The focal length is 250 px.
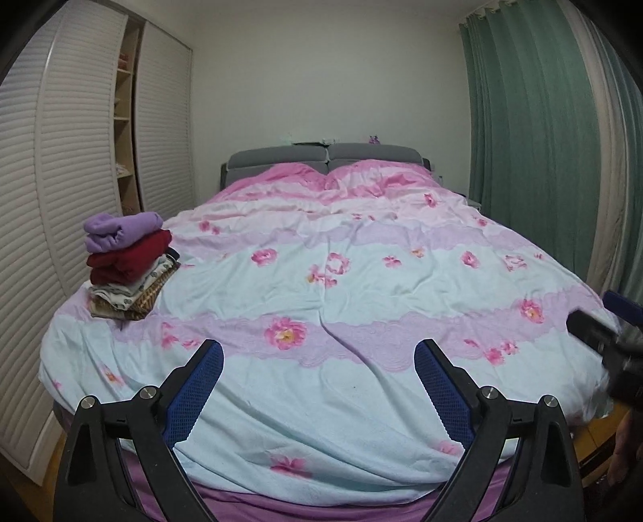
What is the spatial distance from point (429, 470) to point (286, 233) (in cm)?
70.2

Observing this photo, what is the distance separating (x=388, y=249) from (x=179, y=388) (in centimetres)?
62.6

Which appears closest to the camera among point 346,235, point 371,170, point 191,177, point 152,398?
point 152,398

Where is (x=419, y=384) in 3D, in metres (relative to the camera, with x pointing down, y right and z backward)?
(0.162, 0.147, -0.311)

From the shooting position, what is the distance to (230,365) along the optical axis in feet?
1.117

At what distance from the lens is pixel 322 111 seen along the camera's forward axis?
2.021m

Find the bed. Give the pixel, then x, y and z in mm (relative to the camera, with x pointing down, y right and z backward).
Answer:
(321,401), at (172, 5, -299)

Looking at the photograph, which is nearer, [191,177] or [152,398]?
[152,398]

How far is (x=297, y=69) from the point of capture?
5.962 ft

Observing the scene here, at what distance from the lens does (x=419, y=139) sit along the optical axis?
2088 mm

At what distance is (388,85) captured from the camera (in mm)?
1858

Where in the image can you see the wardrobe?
[60, 180]

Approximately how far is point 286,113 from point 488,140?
6.457ft

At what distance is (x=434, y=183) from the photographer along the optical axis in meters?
1.172

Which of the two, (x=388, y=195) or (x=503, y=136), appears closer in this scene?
(x=388, y=195)

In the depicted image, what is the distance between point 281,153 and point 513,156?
6.667 ft

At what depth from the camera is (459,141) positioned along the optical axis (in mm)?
2025

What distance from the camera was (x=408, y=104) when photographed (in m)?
1.924

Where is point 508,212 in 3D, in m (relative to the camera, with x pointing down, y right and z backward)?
(-0.536, 1.681, -1.657)

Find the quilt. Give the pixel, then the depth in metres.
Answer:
[361, 281], 0.558 metres
